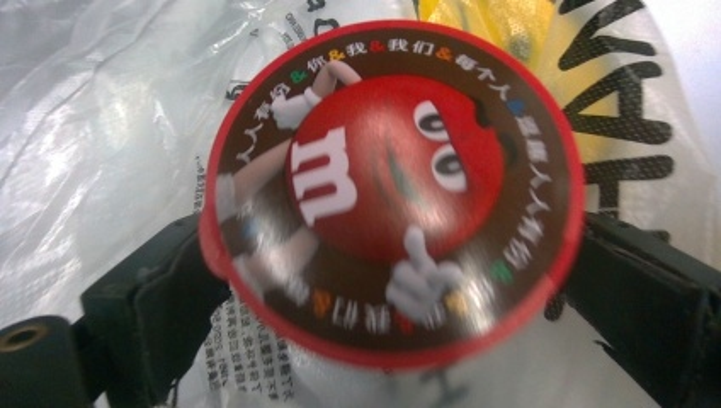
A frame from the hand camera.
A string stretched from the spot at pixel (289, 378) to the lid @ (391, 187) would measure 89 mm.
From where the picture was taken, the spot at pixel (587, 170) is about 100 mm away.
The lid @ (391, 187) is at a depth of 58 mm.
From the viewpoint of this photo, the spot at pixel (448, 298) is 53 mm away.
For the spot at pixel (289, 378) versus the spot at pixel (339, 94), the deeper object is the spot at pixel (289, 378).
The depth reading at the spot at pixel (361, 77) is 66 mm.
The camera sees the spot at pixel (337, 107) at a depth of 64 mm.
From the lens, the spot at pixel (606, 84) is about 98 mm away.
